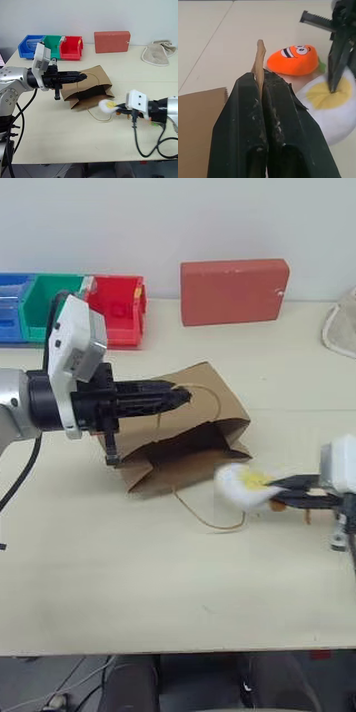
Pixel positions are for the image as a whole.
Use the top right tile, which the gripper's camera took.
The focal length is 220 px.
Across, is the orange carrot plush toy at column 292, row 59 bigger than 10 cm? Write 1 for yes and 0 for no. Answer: 0
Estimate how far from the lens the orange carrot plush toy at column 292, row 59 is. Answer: Depth: 39 cm.
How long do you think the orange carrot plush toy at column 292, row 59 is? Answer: I'd guess 9 cm.
